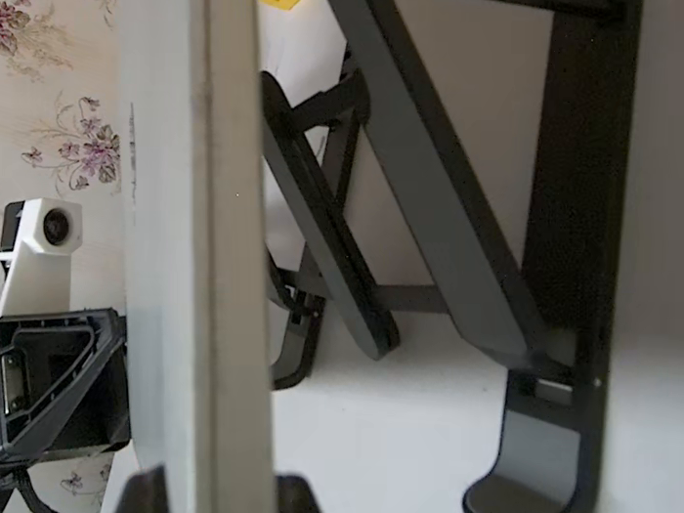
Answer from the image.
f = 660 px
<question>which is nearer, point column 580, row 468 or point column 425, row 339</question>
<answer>Point column 580, row 468.</answer>
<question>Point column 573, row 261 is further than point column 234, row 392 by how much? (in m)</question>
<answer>0.125 m.</answer>
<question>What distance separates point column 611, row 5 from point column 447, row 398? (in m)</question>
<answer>0.126 m.</answer>
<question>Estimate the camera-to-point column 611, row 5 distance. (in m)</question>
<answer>0.202 m.</answer>
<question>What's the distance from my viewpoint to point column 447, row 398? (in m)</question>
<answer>0.242 m.</answer>
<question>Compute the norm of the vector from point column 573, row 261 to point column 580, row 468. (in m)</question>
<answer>0.049 m.</answer>
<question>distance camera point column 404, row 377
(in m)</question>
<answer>0.267 m.</answer>
